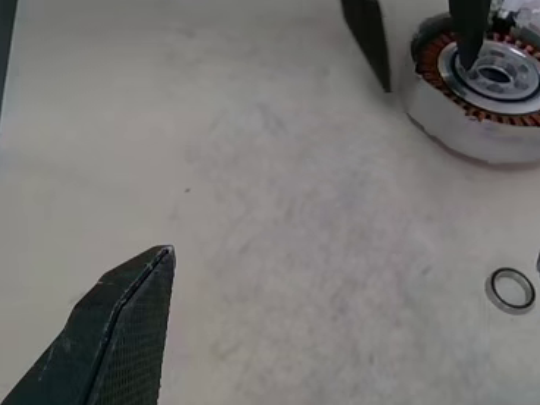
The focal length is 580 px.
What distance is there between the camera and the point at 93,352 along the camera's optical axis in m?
0.074

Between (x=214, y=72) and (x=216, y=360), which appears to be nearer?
(x=216, y=360)

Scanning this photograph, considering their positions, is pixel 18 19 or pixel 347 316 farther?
pixel 18 19

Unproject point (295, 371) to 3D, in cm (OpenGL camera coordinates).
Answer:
(0.9, -5.7, -19.8)

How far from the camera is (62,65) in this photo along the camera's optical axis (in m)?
0.279

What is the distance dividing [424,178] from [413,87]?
4.5cm

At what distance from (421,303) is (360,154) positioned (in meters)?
0.076

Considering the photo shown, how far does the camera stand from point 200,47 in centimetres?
29.7

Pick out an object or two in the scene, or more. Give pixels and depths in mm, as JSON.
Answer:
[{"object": "motor housing", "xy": [496, 96], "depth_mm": 259}]

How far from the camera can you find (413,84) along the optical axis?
0.881ft

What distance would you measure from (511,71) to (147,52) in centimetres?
17.8

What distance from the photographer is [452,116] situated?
255mm

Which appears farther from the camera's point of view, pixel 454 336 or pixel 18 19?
pixel 18 19

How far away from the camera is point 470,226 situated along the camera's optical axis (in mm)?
241

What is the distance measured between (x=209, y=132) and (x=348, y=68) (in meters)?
0.087

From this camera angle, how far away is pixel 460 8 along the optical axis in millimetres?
239

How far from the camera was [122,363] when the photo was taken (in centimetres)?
7.8

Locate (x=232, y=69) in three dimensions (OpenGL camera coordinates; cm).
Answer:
(-1.8, 6.7, -29.0)
